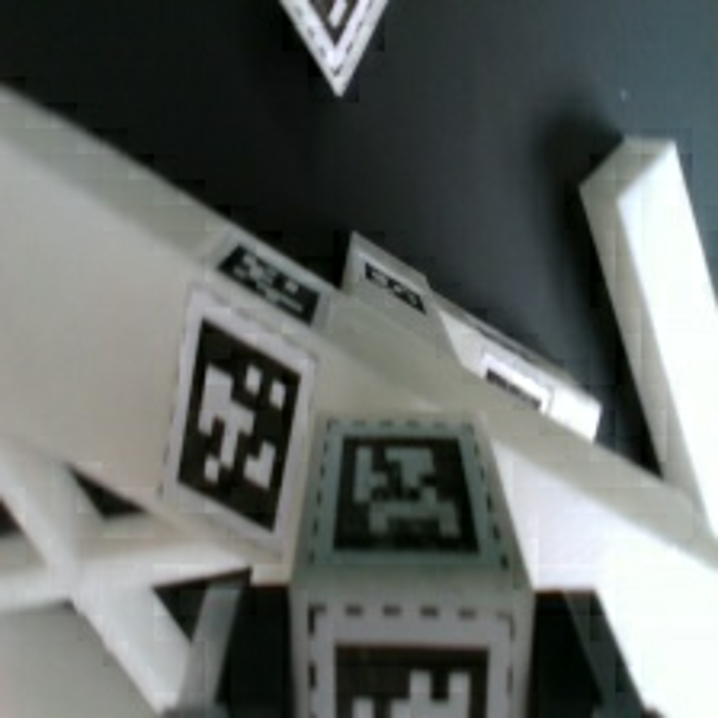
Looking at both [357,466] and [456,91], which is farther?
[456,91]

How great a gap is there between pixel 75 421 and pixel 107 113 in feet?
0.363

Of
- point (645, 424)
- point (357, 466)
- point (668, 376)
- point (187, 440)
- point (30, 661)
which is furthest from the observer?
point (645, 424)

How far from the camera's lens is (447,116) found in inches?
7.46

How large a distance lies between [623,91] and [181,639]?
0.182 metres

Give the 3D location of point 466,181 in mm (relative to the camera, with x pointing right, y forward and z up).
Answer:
(39, 193, 37)

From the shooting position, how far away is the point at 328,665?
2.54 inches

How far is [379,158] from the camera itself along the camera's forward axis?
19.1 centimetres

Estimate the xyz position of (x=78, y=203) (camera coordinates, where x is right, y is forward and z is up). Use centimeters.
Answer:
(-5.3, 9.4, 1.6)

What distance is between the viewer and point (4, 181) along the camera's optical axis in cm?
9.3

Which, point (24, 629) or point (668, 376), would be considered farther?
point (668, 376)

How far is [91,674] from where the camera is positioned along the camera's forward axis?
131mm

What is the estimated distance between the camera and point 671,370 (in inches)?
6.75

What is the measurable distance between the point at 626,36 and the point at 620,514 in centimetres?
12.8

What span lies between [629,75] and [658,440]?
80mm

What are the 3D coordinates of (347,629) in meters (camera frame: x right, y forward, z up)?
(-0.002, 0.064, -0.020)

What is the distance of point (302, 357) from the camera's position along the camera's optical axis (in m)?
0.098

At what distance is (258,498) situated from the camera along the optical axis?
10.2cm

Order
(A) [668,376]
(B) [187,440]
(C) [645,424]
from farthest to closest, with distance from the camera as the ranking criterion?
(C) [645,424] > (A) [668,376] > (B) [187,440]

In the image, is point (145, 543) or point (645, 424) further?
point (645, 424)

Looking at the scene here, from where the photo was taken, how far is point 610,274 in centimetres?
19.0

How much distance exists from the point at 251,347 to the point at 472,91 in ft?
0.401
